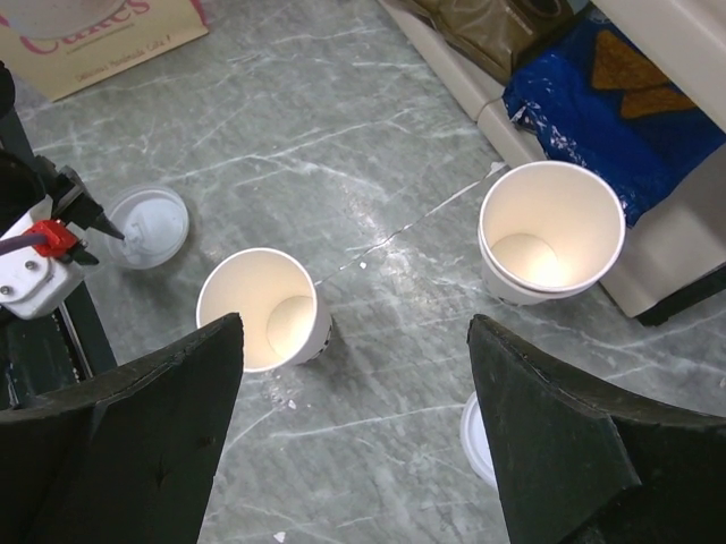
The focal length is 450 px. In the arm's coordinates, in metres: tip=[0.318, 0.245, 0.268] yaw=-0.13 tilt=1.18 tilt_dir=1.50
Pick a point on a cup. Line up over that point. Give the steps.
Cup: pixel (550, 218)
Spot straight below the gripper: (408, 375)
Gap right in the image: about 0.116 m
Gap up in the image: about 0.112 m
Image right, in the arm's axes = (cos(yaw), sin(yaw)) = (cos(-0.13), sin(-0.13)) = (0.992, -0.130)
Image up, in the arm's axes = (-sin(yaw), cos(yaw)) = (0.130, 0.992)
Move = gap right * image right + gap up * image up = 0.116 * (0.992, -0.130) + 0.112 * (0.130, 0.992) = (0.130, 0.096) m
Target = tip + move = (0.318, 0.245) + (0.130, 0.096) = (0.448, 0.341) m
Distance to move = sqrt(0.130^2 + 0.096^2) = 0.162 m
Lined up already (within 0.02 m)? 0.162 >= 0.02, so no
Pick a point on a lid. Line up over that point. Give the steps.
Lid: pixel (150, 214)
Spot straight below the gripper: (408, 375)
Gap right in the image: about -0.270 m
Gap up in the image: about 0.167 m
Image right, in the arm's axes = (cos(yaw), sin(yaw)) = (cos(-0.13), sin(-0.13)) = (0.992, -0.130)
Image up, in the arm's axes = (-sin(yaw), cos(yaw)) = (0.130, 0.992)
Move = gap right * image right + gap up * image up = -0.270 * (0.992, -0.130) + 0.167 * (0.130, 0.992) = (-0.246, 0.201) m
Target = tip + move = (0.318, 0.245) + (-0.246, 0.201) = (0.072, 0.446) m
Distance to move = sqrt((-0.246)^2 + 0.201^2) = 0.318 m
Lined up already (within 0.02 m)? 0.318 >= 0.02, so no
